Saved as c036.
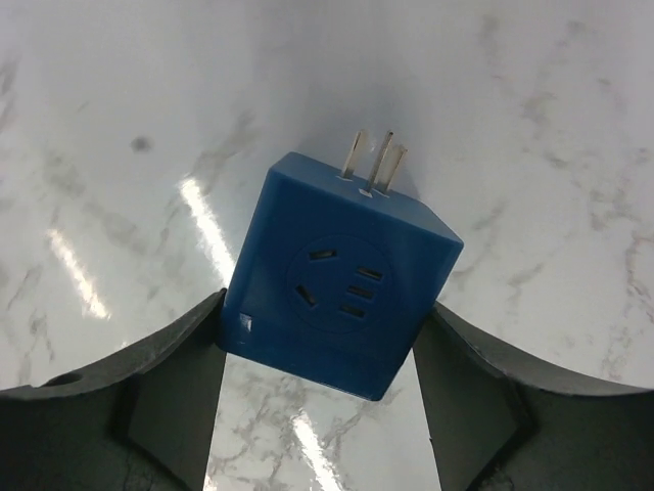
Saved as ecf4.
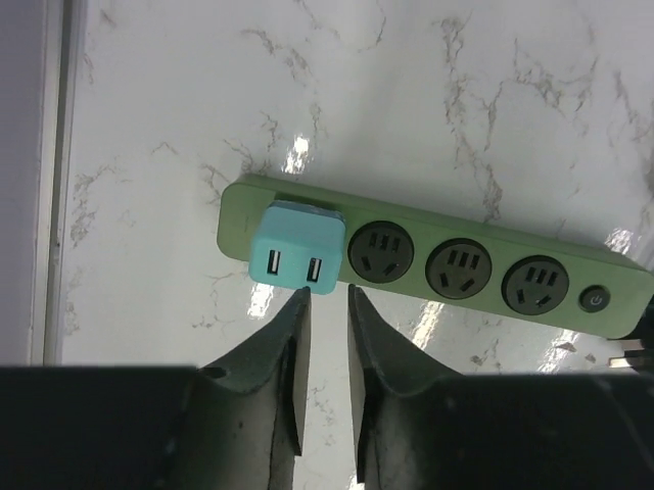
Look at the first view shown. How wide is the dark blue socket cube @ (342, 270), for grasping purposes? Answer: Around 2.3 inches across.
